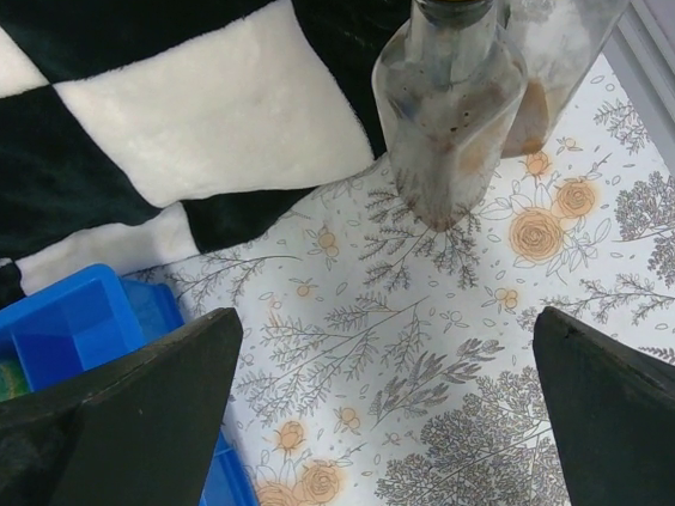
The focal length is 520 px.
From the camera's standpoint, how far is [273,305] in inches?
15.76

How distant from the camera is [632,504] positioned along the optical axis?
84 mm

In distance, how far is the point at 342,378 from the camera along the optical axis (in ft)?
1.252

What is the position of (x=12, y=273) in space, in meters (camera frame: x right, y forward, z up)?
(-0.251, 0.425, -0.016)

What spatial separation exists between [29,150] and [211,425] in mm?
234

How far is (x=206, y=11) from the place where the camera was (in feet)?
0.878

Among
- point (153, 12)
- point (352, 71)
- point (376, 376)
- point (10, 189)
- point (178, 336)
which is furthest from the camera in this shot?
point (376, 376)

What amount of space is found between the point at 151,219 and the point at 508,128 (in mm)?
283

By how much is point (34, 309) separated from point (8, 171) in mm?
87

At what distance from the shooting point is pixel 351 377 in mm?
381

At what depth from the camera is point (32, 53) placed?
0.849 feet

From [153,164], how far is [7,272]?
199 millimetres

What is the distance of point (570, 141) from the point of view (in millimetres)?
380

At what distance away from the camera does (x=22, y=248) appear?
0.392 meters

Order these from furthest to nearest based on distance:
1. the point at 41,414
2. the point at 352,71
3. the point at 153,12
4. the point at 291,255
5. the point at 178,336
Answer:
the point at 291,255, the point at 352,71, the point at 153,12, the point at 178,336, the point at 41,414

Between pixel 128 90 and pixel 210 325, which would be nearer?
pixel 210 325

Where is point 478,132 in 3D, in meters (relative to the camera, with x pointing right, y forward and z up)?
(0.059, 0.211, 0.050)

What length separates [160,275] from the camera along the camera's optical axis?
1.380 feet

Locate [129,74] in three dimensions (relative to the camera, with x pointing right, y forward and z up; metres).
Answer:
(-0.103, 0.269, 0.089)

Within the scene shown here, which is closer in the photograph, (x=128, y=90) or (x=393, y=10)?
(x=128, y=90)

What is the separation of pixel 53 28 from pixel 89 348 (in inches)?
9.78

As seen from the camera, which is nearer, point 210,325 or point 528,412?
point 210,325

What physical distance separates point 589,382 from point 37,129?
291 millimetres
